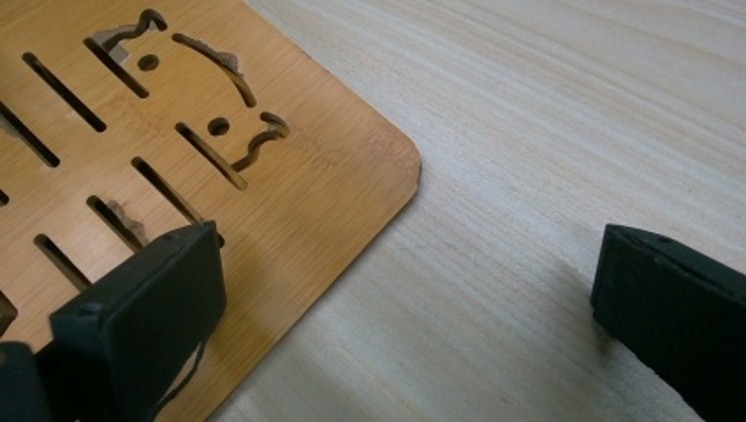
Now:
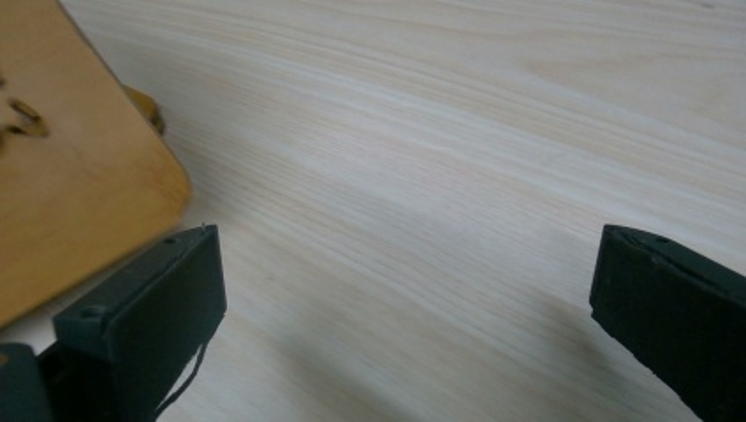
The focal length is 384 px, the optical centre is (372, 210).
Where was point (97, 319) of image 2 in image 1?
on the gripper
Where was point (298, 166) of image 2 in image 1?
[524, 228]
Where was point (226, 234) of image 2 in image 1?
[430, 312]
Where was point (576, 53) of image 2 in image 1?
out of view
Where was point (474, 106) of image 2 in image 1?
out of view
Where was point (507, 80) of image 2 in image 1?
out of view
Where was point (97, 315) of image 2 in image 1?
on the gripper
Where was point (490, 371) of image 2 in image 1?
out of view
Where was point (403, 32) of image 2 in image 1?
[657, 54]
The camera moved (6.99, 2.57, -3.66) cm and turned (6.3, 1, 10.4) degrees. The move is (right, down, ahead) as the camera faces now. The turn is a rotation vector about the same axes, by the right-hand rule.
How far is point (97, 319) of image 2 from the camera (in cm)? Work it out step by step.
Match in image 1: it moves with the camera, so can't triangulate
Depth ≈ 4.8 cm
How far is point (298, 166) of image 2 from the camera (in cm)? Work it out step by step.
Match in image 1: (524, 228)
Lens distortion: small
Corrected for the turn = (524, 228) rotated by (-6.3, -1, -10.4) degrees = (522, 243)
Disparity in x = 522 - 298 = 224 px
Pixels from centre = 522 - 372 = 150 px
Depth = (focal length × move right - pixels from centre × move ahead) / disparity = (384 × 6.99 - 150 × (-3.66)) / 224 = (2684.16 - (-549)) / 224 = 3233.16 / 224 = 14.4 cm
